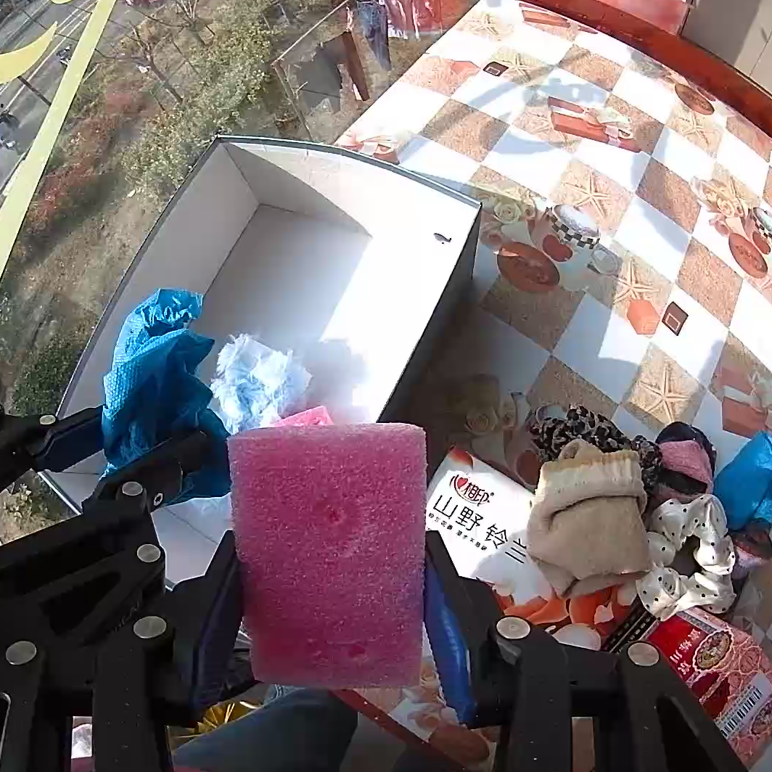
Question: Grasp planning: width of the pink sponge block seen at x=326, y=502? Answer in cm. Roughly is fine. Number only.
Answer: 4

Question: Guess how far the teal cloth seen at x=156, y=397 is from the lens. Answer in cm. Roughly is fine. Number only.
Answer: 16

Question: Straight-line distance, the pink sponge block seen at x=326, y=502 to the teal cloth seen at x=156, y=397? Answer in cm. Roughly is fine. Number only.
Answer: 9

